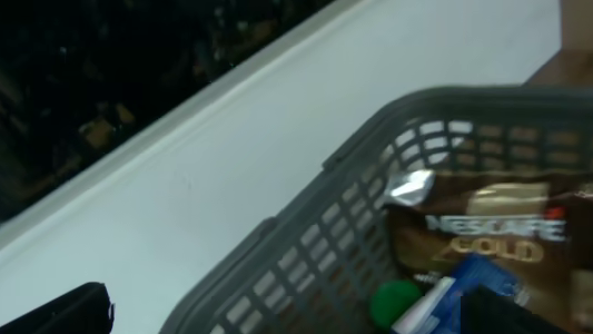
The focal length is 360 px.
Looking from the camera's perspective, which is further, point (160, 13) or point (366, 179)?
point (160, 13)

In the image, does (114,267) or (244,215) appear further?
(244,215)

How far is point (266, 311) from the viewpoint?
0.381 m

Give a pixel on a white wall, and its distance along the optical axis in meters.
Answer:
(262, 143), 0.542 meters

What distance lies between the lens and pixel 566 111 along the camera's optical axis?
34.2 cm

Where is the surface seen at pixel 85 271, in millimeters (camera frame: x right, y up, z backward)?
(-275, -135, -454)

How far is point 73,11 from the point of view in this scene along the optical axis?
2.401 ft

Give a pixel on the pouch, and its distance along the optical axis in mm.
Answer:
[494,237], 374 mm

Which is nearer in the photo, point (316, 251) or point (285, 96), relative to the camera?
point (316, 251)

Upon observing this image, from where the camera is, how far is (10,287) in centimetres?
41.4

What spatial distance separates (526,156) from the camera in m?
0.393

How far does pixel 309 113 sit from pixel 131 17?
0.497 meters

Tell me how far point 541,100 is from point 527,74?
652 millimetres

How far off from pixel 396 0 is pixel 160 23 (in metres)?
0.519

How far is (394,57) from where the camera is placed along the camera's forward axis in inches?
25.44

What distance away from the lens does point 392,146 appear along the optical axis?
18.46 inches

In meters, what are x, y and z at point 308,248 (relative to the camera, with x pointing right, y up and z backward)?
(0.013, -0.093, -0.409)

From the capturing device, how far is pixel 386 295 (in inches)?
17.97

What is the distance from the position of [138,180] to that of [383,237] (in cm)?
32.6
